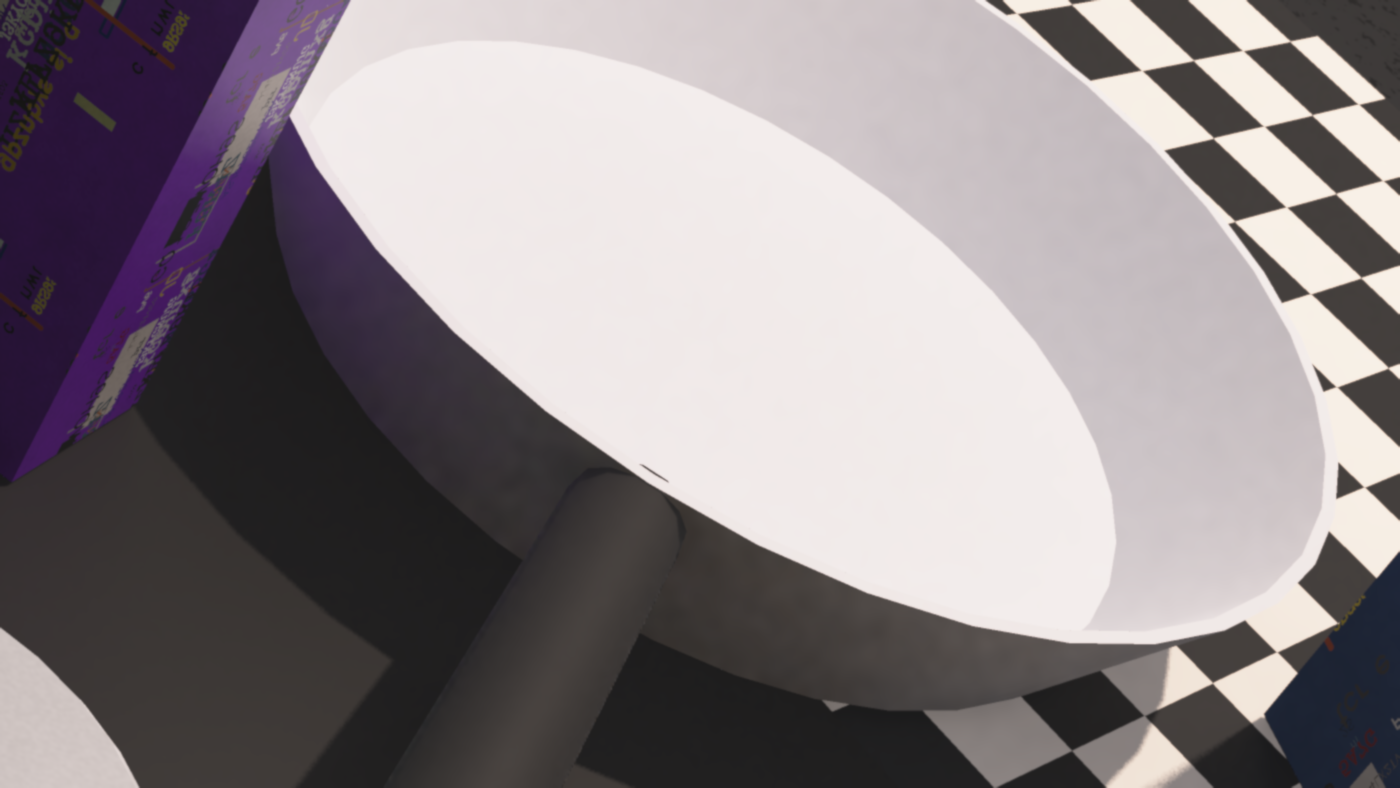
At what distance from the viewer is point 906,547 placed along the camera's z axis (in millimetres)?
671

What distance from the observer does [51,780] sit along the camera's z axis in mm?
358

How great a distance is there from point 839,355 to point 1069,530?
2.34 inches

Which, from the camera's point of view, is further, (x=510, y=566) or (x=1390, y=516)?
(x=1390, y=516)

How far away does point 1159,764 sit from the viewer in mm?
668

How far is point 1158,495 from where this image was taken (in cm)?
71.4

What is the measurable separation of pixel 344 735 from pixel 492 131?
18.9 centimetres

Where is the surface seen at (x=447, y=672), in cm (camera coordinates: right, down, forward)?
(-4.3, 4.7, 58.2)

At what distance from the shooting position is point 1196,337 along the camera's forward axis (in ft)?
2.42

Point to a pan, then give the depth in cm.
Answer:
[792, 352], 70.4 cm

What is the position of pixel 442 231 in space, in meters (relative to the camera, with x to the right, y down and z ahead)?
(-0.051, -0.032, 0.674)

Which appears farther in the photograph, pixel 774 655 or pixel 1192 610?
pixel 1192 610

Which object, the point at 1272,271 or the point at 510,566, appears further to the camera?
the point at 1272,271

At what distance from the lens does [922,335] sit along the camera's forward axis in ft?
2.41

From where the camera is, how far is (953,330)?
742mm

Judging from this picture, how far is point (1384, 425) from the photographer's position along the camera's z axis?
820 mm

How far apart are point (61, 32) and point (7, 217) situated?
0.113ft

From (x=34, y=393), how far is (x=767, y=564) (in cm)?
12.4
